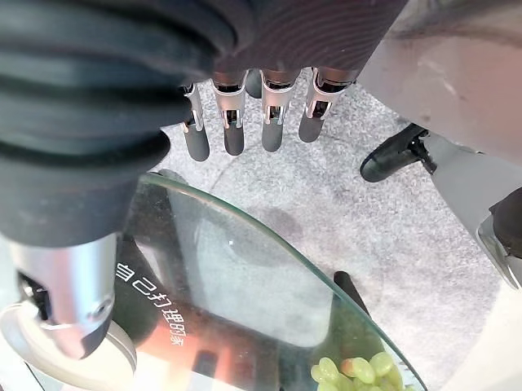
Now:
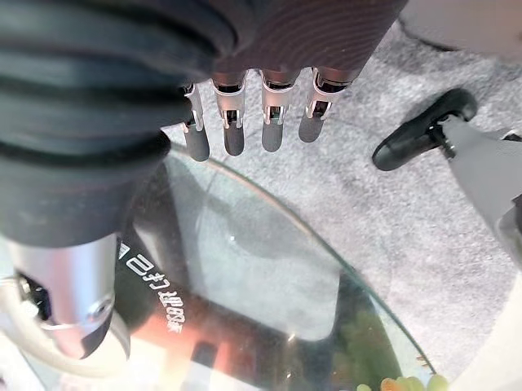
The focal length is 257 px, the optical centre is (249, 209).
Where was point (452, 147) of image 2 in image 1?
[433, 161]
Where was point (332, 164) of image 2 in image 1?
[323, 177]
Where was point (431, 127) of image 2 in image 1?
[412, 142]
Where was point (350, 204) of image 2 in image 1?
[341, 213]
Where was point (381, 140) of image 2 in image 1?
[367, 154]
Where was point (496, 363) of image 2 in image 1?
[488, 361]
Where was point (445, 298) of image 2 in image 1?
[436, 300]
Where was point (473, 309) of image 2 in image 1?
[463, 310]
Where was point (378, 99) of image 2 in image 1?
[363, 116]
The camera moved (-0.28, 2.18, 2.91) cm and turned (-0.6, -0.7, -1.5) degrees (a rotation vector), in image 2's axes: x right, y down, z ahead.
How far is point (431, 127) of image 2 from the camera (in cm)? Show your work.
Same point in image 1: (412, 142)
Lens distortion: small
Without the rotation = (412, 142) rotated by (0.6, 0.7, 1.5) degrees = (419, 143)
Parallax in y = 143 - 127 = 16 px
Pixels from centre = 143 - 209 = -66 px
Depth = (focal length · move down - pixels from centre · move ahead) / parallax = (257 · 2.18 - (-66) · 2.91) / 16 = (560.26 - (-192.06)) / 16 = 752.32 / 16 = 47.0 cm
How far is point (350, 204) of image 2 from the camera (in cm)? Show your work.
Same point in image 1: (341, 213)
Lens distortion: small
Without the rotation = (341, 213) rotated by (0.6, 0.7, 1.5) degrees = (344, 213)
Parallax in y = 213 - 204 = 9 px, too small to triangulate
Depth by eye ≈ 63.6 cm
